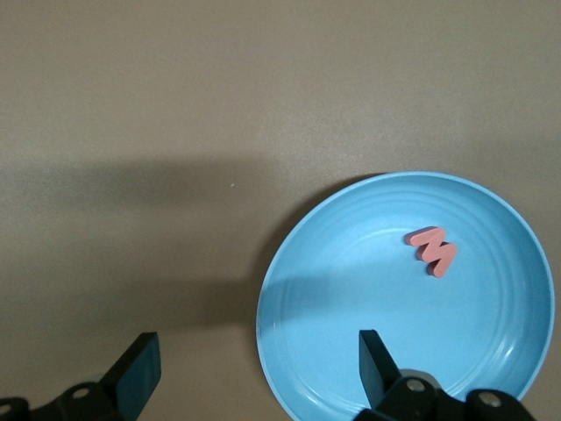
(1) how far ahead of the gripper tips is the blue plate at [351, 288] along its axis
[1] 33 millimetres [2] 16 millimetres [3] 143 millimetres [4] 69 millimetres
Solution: 4
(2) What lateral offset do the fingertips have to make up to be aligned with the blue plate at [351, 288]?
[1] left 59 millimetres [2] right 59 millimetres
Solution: 2
